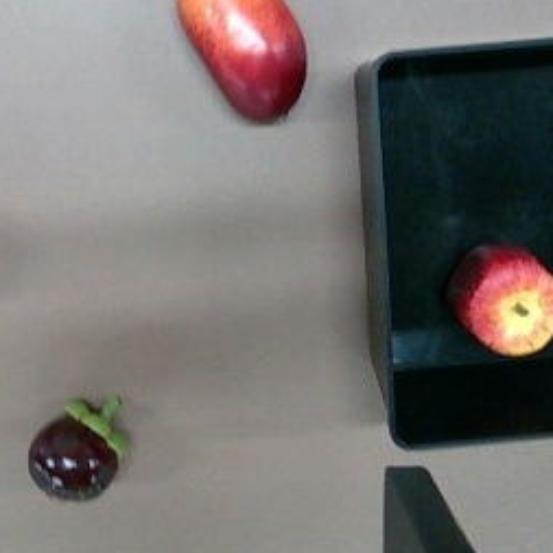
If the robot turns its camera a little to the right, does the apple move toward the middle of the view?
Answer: Yes
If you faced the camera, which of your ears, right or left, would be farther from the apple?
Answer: Right
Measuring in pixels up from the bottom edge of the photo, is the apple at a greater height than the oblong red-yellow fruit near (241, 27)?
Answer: No
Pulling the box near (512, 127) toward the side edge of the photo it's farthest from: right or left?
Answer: Left
